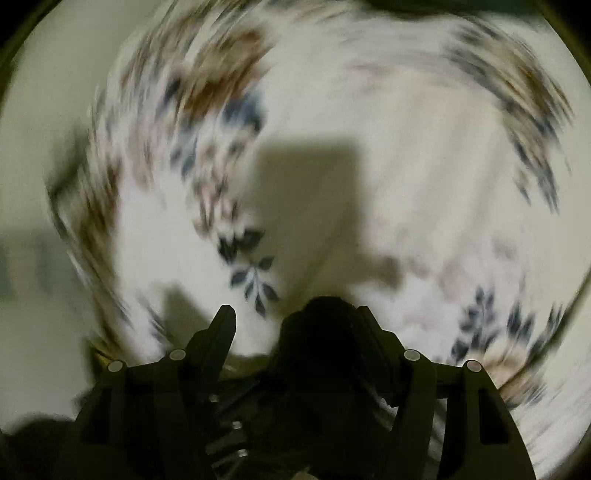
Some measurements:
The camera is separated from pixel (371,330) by 91 millimeters.
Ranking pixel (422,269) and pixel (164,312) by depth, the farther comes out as pixel (164,312).
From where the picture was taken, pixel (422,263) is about 146 millimeters away.
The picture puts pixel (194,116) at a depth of 214 millimeters.
